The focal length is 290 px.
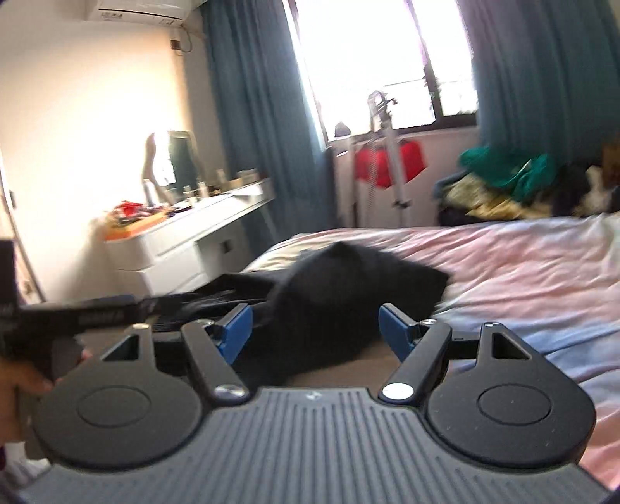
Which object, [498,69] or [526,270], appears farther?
[498,69]

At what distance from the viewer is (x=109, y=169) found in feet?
4.406

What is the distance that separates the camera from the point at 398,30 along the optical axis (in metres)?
1.547

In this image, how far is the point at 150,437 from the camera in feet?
0.124

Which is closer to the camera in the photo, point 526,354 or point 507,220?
point 526,354

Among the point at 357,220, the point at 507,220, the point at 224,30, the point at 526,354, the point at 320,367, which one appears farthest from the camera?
the point at 224,30

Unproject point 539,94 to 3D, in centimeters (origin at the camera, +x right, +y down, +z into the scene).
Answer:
(131.3, -87.0, 113.6)

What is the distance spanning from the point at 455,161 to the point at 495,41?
2.786 feet

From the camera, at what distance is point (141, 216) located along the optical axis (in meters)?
1.240

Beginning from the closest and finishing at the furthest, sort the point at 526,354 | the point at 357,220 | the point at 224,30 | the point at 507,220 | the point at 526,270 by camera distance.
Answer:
the point at 526,354 < the point at 526,270 < the point at 507,220 < the point at 357,220 < the point at 224,30

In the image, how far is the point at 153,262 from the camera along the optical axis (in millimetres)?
1186

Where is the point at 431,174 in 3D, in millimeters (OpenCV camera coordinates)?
(751, -442, 1729)

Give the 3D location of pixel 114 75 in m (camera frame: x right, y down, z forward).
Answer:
(-1.285, -1.069, 1.277)

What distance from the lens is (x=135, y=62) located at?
1.401 metres

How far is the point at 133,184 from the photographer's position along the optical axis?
1495 mm

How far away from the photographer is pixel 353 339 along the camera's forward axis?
0.411 meters

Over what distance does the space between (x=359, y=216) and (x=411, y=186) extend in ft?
1.595

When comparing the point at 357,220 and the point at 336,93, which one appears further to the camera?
the point at 336,93

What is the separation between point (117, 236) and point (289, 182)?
1.259 meters

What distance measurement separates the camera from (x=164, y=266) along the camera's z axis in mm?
1236

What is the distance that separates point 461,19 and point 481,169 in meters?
0.955

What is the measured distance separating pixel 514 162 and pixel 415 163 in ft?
1.986

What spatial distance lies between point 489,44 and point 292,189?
168.6 cm
